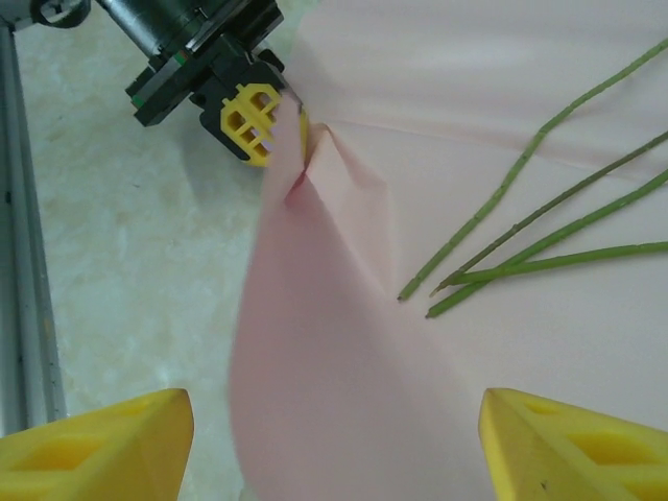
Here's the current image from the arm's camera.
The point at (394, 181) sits 27.9 centimeters from the camera.
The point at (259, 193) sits 29.2 centimeters from the camera.
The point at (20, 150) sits 35.5 centimeters from the camera.
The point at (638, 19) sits 31.9 centimeters from the camera.
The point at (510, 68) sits 31.4 centimeters from the camera.
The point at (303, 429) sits 21.2 centimeters from the camera.
